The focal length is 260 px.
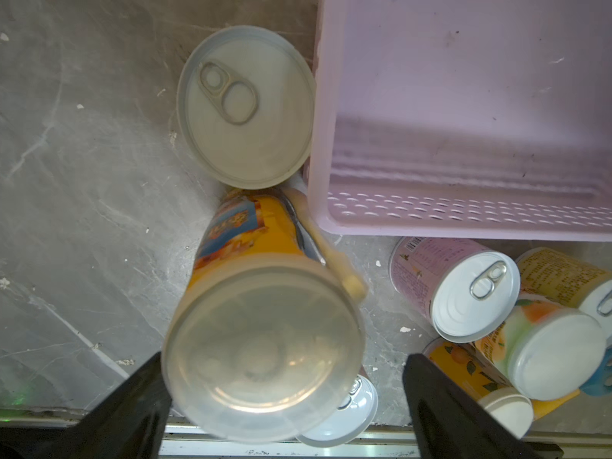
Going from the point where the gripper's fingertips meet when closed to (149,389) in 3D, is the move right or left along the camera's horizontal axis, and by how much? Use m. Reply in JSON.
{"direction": "left", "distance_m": 0.044}

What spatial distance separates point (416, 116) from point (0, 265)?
34.7 centimetres

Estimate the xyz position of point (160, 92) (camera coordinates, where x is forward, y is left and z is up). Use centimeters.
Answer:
(16.9, 10.3, 9.0)

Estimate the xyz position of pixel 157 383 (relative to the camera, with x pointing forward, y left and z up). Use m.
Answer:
(0.086, 0.052, -0.050)

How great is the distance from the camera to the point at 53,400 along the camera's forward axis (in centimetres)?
22.1

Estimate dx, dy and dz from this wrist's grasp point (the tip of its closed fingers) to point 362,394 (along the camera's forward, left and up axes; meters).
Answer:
(0.123, -0.054, -0.080)

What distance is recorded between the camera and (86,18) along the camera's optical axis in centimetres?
14.7

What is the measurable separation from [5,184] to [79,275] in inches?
3.05

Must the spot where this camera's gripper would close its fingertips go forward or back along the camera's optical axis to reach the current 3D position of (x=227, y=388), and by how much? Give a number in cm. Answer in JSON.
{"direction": "back", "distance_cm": 1.8}

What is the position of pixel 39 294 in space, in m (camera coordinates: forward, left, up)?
(0.190, 0.216, -0.049)

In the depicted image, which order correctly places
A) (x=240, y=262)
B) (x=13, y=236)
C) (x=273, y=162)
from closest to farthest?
(x=240, y=262) < (x=273, y=162) < (x=13, y=236)

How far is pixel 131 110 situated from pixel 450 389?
22.3 centimetres

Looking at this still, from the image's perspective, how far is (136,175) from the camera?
182 millimetres

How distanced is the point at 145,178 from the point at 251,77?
11.5 centimetres

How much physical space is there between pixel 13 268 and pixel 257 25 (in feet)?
0.826

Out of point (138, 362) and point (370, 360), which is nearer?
point (138, 362)

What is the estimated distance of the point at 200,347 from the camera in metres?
0.074

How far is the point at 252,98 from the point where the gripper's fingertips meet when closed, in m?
0.121

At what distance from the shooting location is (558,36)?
22.6 centimetres

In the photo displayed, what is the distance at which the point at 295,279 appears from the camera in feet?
0.251

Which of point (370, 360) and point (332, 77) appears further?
point (370, 360)

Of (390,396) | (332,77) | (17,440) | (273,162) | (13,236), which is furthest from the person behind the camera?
(390,396)

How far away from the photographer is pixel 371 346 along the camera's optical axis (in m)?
0.289

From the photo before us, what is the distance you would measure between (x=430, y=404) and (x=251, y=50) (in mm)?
155

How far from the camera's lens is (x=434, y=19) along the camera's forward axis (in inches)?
7.82

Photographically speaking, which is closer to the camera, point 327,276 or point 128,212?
point 327,276

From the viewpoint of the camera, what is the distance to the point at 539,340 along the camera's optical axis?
208 millimetres
